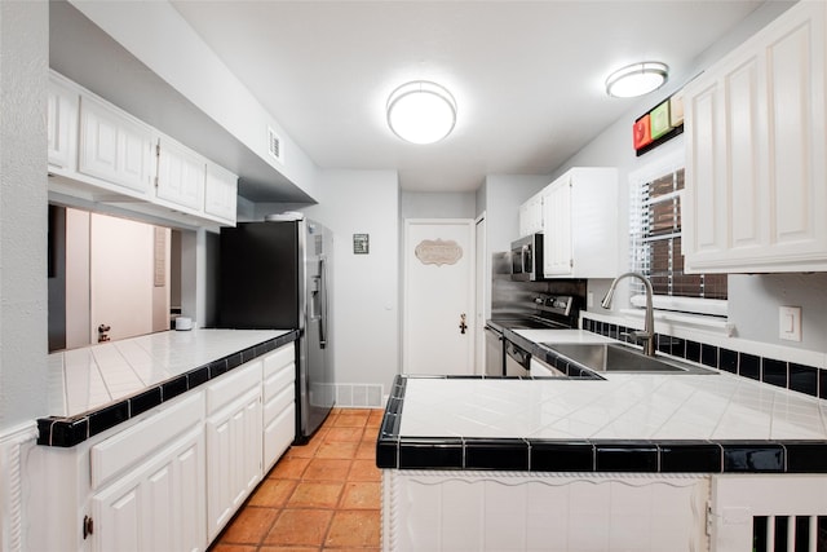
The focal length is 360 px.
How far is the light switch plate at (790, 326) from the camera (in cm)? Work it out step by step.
Opposite edges: (790, 306), (790, 341)
Actual span ≈ 13.0 cm
Span in pixels = 341 - 306 = 35 px
Depth = focal length · actual span / span in pixels = 360 · 13.0 / 35 = 133.7 cm
